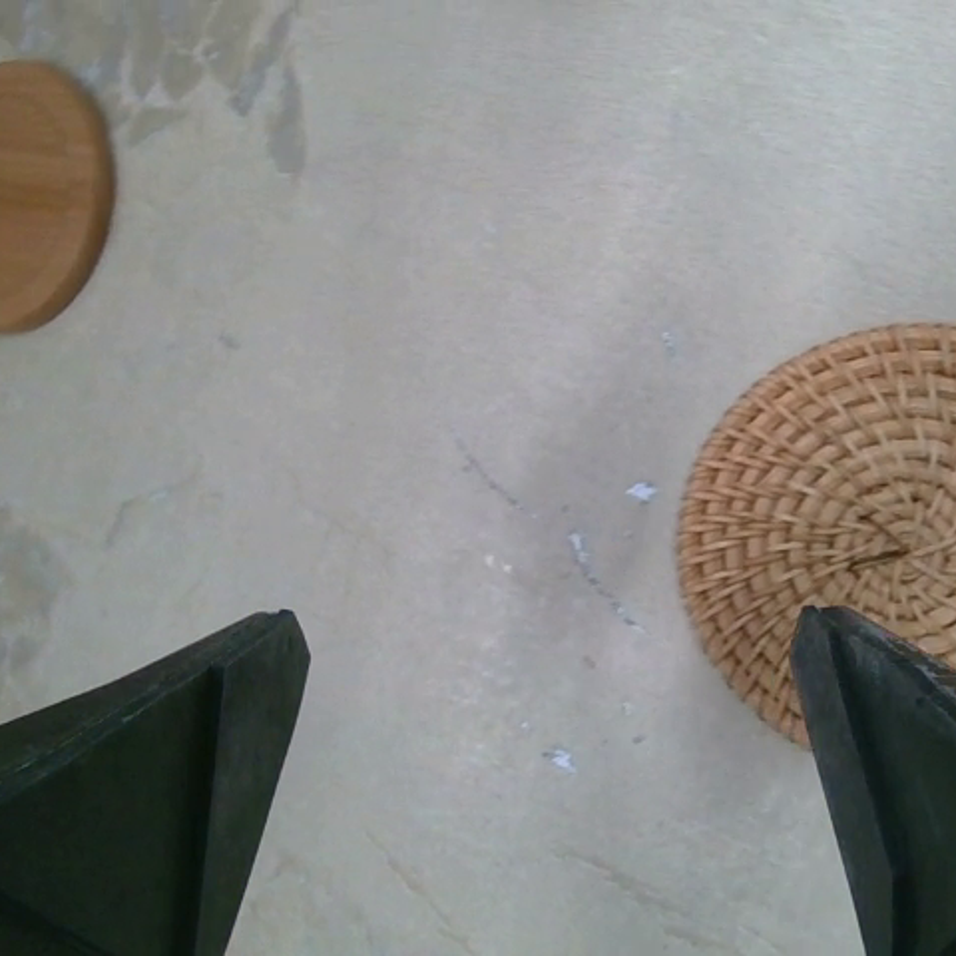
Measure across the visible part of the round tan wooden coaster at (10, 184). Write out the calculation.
Real size ≈ 9.0 cm
Edges: (10, 62), (10, 331)
Size in pixels = 331 - 62 = 269 px
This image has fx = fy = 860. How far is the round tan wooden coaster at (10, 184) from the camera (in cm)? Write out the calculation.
Distance = focal length · real size / size in pixels = 860 · 9.0 / 269 = 28.8 cm
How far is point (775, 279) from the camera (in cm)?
20.0
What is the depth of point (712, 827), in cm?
20.3
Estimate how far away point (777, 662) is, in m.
0.194
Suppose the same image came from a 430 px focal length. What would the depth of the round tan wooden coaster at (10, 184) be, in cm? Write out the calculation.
Distance = focal length · real size / size in pixels = 430 · 9.0 / 269 = 14.4 cm
